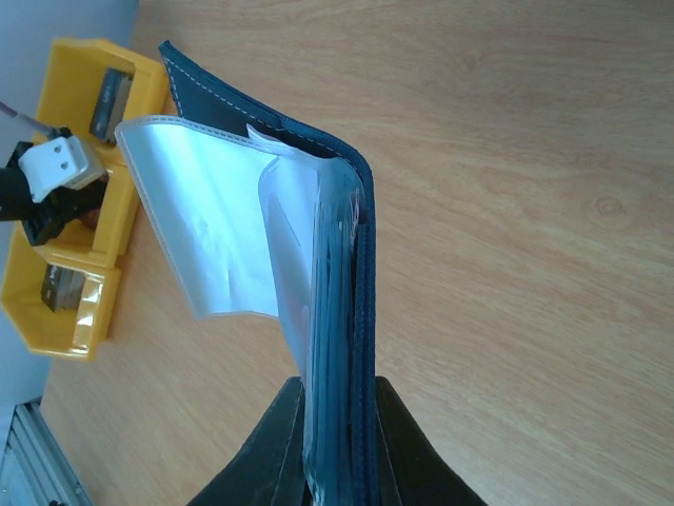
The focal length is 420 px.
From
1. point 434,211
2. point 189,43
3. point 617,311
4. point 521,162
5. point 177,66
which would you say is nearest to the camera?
point 177,66

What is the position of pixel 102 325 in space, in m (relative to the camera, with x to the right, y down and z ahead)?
(-0.281, 0.091, 0.499)

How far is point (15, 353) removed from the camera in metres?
0.663

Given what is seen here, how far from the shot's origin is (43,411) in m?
0.636

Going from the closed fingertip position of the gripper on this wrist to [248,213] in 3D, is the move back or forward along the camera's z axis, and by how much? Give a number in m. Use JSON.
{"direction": "forward", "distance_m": 0.044}

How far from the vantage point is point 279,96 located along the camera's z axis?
14.86 inches

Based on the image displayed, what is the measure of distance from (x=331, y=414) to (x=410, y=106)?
270mm

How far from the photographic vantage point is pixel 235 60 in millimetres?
418

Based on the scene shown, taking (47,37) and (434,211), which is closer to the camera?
(434,211)

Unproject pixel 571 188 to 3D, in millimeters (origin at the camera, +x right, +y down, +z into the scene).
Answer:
(135, -35, 234)

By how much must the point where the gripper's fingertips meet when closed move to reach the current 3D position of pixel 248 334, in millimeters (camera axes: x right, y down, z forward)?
(-80, 44, 285)

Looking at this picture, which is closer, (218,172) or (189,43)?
(218,172)

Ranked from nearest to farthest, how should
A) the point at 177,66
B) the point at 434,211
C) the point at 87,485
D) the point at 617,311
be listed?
the point at 177,66, the point at 617,311, the point at 434,211, the point at 87,485

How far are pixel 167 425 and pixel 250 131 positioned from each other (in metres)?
0.428

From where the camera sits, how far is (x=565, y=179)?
0.236 metres

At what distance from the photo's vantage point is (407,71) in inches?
11.89

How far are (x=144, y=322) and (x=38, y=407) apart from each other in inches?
15.91

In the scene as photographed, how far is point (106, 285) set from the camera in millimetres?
477

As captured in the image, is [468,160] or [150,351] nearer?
[468,160]

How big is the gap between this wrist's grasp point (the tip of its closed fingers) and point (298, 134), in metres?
0.062

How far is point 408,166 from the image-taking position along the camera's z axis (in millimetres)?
296

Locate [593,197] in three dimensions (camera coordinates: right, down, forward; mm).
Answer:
(144, -29, 227)

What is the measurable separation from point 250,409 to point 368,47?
32.3 centimetres

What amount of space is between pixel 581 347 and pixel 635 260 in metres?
0.054

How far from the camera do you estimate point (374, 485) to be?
0.209 feet

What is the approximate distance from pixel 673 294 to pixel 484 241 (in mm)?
97

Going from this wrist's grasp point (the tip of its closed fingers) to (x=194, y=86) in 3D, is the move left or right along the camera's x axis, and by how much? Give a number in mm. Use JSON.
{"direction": "left", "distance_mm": 41}
